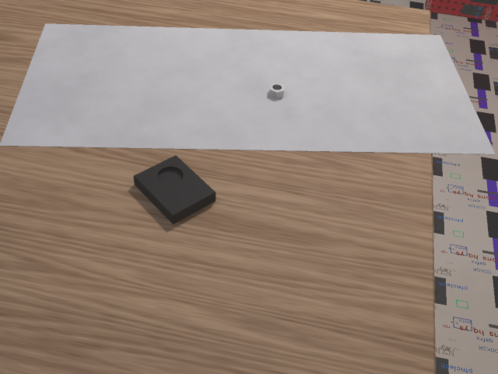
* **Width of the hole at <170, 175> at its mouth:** 2.4 centimetres
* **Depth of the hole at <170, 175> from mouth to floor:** 0.4 centimetres
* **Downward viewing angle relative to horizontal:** 45 degrees
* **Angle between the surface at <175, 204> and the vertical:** 90 degrees
